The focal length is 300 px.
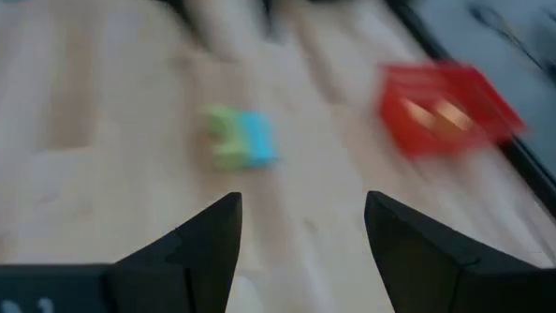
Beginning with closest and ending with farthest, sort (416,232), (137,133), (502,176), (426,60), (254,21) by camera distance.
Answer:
(416,232) → (137,133) → (502,176) → (254,21) → (426,60)

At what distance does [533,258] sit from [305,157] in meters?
0.264

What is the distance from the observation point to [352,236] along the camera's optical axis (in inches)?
11.64

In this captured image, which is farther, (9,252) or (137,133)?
(137,133)

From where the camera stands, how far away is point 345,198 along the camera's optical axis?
1.048 ft

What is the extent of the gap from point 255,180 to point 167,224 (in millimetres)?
92

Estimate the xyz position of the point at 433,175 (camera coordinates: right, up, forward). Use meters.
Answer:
(0.185, -0.023, 0.364)

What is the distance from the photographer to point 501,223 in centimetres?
34.4

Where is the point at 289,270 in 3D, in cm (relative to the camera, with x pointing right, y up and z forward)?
(1.0, -9.8, 26.5)

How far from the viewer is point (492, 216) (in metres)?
0.348

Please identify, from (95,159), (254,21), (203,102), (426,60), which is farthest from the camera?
(426,60)

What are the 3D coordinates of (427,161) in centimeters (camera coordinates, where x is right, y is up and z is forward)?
(18.3, -0.6, 37.5)

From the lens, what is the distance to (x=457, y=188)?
1.180 feet

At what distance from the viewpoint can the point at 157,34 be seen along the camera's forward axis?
404 millimetres

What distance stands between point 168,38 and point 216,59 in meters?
0.071

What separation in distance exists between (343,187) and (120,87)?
0.271 meters

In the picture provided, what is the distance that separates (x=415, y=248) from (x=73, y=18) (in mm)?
475

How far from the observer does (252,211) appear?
0.289m

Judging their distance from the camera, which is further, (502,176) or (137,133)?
(502,176)

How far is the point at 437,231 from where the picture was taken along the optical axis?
0.074 m

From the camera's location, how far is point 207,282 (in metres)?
0.071

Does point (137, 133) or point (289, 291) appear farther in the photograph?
point (137, 133)
